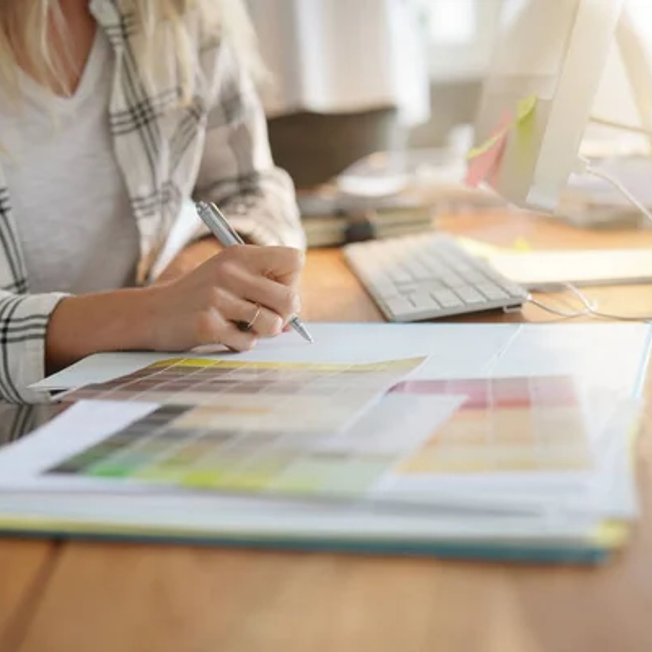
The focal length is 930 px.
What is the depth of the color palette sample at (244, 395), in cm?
53.9
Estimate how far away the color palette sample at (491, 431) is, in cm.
44.7
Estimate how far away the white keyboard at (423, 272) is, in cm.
85.0
